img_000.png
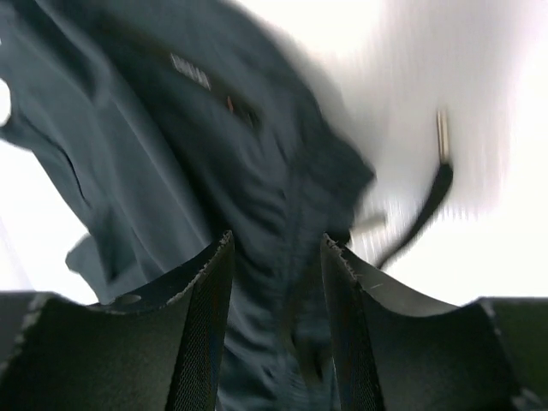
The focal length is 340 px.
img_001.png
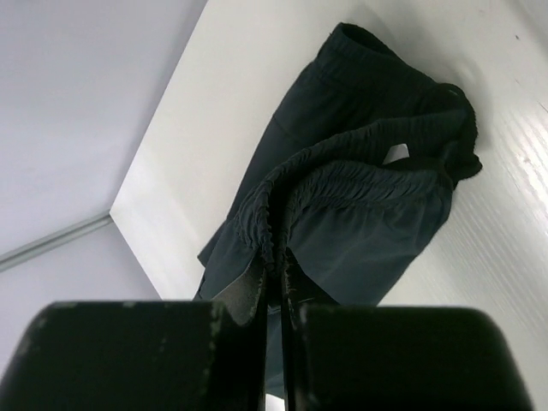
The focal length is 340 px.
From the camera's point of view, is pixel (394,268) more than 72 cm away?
no

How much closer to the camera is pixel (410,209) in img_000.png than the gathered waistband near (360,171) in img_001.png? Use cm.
5.6

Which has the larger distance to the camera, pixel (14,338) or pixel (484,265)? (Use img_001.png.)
pixel (14,338)

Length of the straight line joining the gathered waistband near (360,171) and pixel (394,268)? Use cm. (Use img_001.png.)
12.7

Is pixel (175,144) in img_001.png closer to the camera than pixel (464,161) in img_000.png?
no

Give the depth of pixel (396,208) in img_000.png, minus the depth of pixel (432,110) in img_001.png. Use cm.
-5.8

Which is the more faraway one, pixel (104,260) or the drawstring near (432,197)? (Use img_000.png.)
pixel (104,260)

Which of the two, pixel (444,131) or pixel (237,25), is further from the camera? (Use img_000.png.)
pixel (237,25)

